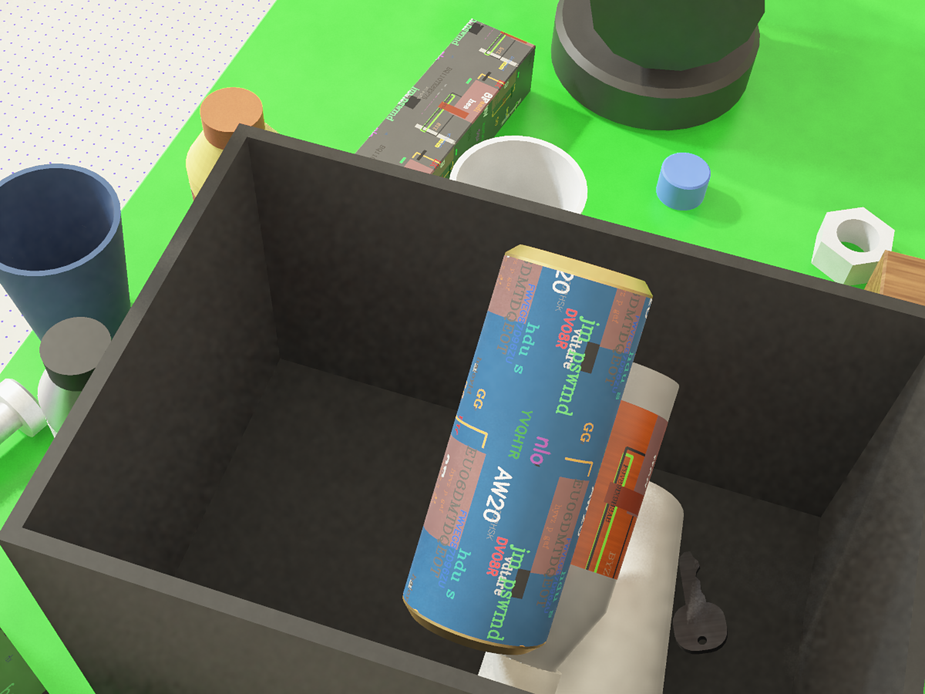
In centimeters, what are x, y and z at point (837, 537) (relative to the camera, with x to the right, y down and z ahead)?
(17.0, 8.6, 55.3)

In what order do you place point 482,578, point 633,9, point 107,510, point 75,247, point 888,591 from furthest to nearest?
point 633,9
point 75,247
point 107,510
point 888,591
point 482,578

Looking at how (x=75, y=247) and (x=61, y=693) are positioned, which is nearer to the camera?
(x=61, y=693)

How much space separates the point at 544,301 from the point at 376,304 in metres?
0.190

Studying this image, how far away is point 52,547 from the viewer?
0.401 metres

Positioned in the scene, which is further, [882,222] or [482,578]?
[882,222]

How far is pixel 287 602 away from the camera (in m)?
0.570

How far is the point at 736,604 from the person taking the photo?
1.898ft

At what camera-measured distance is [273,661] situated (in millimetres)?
417

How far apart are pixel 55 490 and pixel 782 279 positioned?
0.282m

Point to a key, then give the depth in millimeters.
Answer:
(697, 614), 524 millimeters

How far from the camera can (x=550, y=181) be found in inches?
23.72

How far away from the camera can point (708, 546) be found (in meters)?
0.595

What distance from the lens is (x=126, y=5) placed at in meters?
1.866

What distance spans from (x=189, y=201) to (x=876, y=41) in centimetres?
45.9

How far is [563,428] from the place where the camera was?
0.400m

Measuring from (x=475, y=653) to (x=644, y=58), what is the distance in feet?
1.185

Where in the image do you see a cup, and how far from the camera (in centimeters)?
(59, 235), 63.3 centimeters

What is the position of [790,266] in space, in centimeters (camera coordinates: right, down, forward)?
(18.7, -4.6, 69.8)
